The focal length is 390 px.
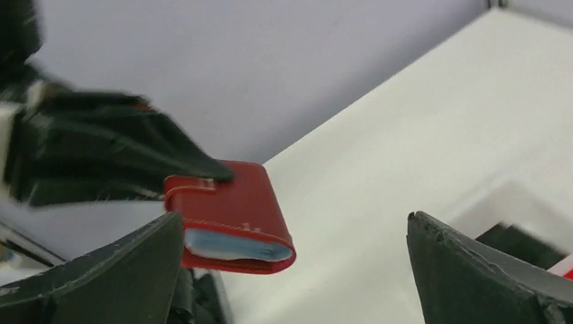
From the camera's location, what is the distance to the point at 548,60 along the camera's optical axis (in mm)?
613

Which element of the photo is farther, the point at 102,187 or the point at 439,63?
the point at 439,63

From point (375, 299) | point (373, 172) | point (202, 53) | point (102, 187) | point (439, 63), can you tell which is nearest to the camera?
point (102, 187)

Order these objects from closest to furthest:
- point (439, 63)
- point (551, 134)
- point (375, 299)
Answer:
point (375, 299) → point (551, 134) → point (439, 63)

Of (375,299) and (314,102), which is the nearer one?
(375,299)

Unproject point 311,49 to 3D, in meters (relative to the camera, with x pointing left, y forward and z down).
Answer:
(-0.046, 0.728, -0.207)

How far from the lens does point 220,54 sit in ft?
2.229

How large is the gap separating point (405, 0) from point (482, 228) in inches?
18.55

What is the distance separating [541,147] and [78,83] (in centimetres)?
69.1

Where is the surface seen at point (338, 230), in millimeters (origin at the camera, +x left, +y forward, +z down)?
(-78, 583, 102)

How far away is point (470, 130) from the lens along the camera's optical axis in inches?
23.29

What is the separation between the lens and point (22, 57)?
27.2 centimetres

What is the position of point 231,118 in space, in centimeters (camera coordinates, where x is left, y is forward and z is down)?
(10.4, 75.2, -8.2)

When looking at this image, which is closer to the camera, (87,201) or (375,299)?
(87,201)

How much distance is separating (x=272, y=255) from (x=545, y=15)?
72.8 centimetres

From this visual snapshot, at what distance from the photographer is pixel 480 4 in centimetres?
79.1

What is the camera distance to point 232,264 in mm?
232

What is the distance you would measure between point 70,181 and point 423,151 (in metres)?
0.504

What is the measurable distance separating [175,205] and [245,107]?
528 mm

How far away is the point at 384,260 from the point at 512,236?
0.513 feet

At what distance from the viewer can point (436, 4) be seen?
760 millimetres

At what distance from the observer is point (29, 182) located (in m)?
0.236

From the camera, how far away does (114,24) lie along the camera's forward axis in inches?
23.82
